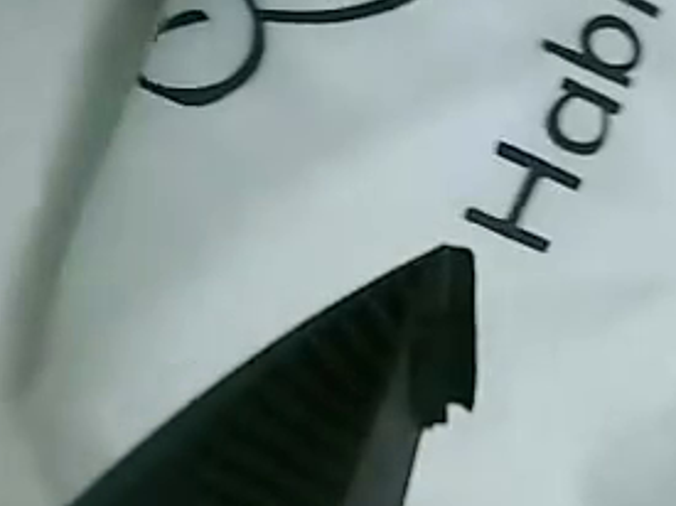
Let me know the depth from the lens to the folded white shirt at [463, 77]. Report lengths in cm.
20
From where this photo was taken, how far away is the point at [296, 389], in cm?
11
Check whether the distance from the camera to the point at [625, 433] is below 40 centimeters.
Yes
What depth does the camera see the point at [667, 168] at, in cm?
21
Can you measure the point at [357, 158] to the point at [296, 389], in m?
0.09
